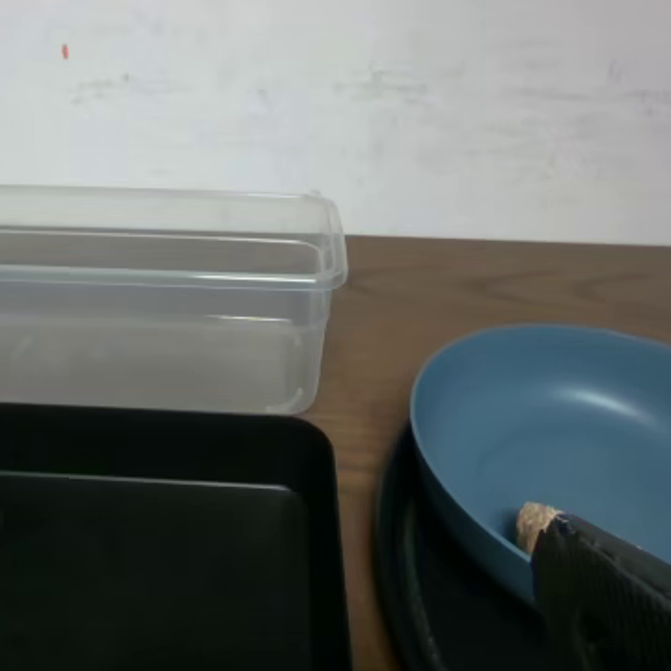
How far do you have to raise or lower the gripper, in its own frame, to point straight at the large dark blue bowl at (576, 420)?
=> Move the gripper 0.128 m down.
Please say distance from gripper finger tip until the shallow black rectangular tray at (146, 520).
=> 0.216 m.
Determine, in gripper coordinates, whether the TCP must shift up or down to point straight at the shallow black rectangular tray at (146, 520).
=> You'd move down.
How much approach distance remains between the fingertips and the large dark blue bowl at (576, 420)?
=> About 0.225 m, forward only.
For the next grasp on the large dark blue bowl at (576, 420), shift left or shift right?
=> Right.
